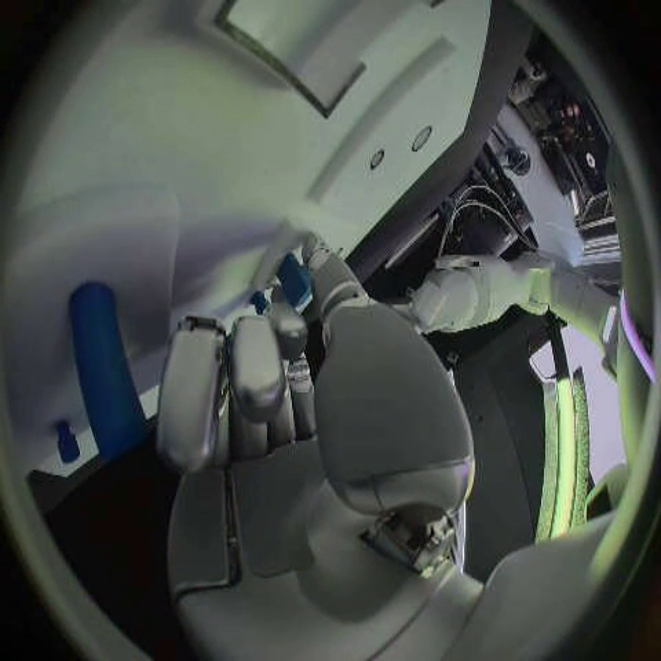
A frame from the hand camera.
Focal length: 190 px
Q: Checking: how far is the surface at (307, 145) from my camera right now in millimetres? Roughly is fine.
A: 67 mm
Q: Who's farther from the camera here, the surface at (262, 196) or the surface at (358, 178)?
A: The surface at (358, 178)
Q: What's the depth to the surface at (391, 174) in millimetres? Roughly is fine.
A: 125 mm
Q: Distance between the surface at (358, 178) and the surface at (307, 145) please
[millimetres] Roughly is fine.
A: 46 mm
